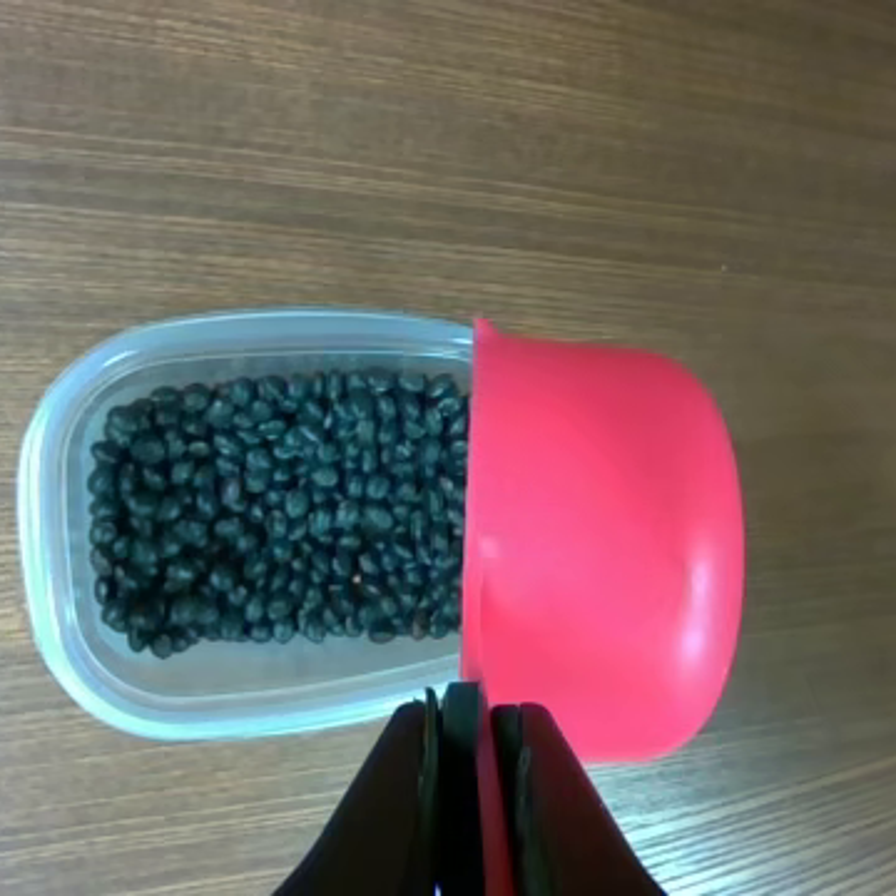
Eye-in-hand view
State the lateral offset of the bowl near (230, 688) with respect to the gripper tips. (Unit: millimeters)
Answer:
74 millimetres left
What's the along-axis gap between the gripper tips and the bowl near (230, 688)? (Unit: millimeters)
Answer:
About 117 millimetres
